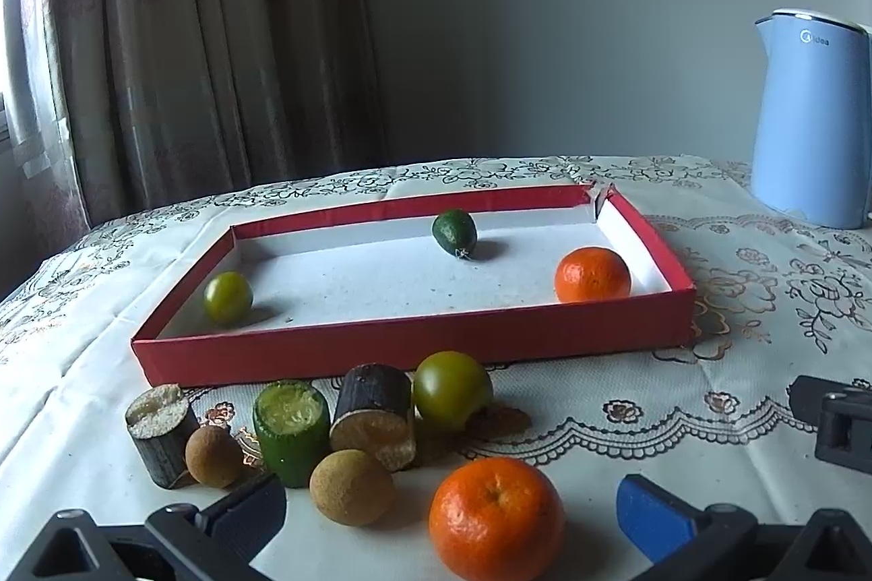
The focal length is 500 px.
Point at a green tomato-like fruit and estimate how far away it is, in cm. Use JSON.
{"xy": [451, 389], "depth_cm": 20.5}
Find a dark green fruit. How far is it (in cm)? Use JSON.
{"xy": [454, 232], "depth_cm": 35.1}
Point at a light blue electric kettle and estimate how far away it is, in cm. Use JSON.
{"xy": [827, 117], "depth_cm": 35.7}
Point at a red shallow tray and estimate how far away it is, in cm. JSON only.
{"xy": [412, 337], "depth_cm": 23.9}
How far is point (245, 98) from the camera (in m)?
0.836
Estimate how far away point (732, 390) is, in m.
0.222
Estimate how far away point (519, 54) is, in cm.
100.7
